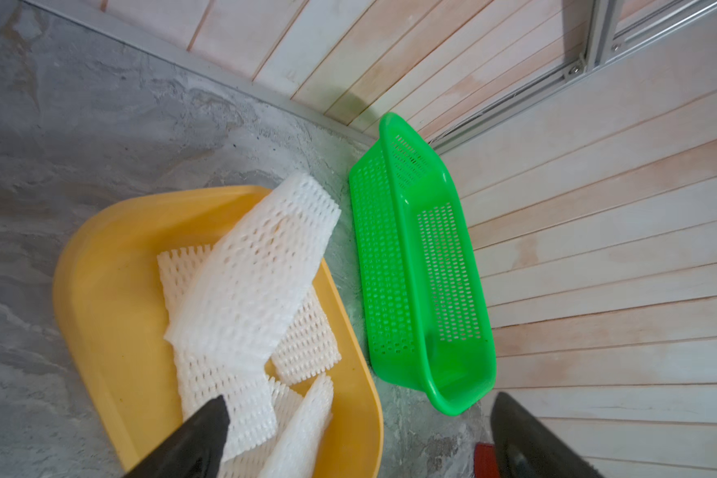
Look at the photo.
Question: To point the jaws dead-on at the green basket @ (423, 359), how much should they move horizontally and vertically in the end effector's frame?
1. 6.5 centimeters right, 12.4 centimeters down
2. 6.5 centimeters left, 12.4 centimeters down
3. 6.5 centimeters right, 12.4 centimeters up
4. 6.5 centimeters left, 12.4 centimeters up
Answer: 1. 6.5 centimeters right, 12.4 centimeters down

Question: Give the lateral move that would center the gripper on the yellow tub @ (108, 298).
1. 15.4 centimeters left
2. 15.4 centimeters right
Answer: 1. 15.4 centimeters left

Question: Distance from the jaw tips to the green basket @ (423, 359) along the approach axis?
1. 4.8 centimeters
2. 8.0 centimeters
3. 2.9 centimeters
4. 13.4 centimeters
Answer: 4. 13.4 centimeters

